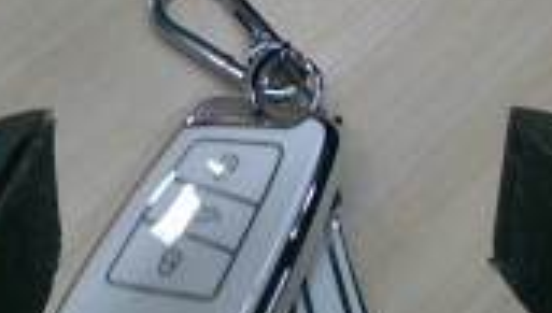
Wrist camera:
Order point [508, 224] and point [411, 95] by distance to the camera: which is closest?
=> Point [508, 224].
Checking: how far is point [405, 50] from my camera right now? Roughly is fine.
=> 179 millimetres.
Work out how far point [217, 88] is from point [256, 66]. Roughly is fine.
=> 12 millimetres.
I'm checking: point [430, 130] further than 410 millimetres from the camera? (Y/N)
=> N.
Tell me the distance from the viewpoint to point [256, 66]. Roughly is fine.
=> 165 millimetres.
